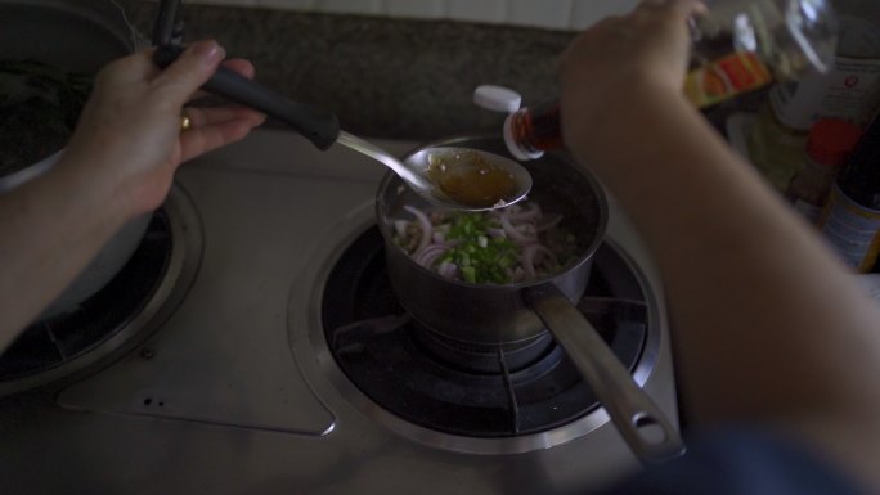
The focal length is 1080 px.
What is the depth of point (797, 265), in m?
0.591
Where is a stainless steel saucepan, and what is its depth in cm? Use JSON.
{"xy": [533, 296], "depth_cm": 72.6}
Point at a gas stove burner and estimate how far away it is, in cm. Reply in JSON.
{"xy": [471, 369], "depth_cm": 81.1}
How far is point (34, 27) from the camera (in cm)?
85.6
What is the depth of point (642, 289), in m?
0.859
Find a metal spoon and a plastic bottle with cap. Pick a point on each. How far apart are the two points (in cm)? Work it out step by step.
Metal spoon: at (408, 171), depth ≈ 81.9 cm
Plastic bottle with cap: at (821, 165), depth ≈ 84.4 cm
Offset across the image ≈ 32.3 cm
Depth offset = 84.4 - 81.9 = 2.5 cm
Total distance = √(offset across the image² + depth offset²) = √(32.3² + 2.5²) = 32.4 cm
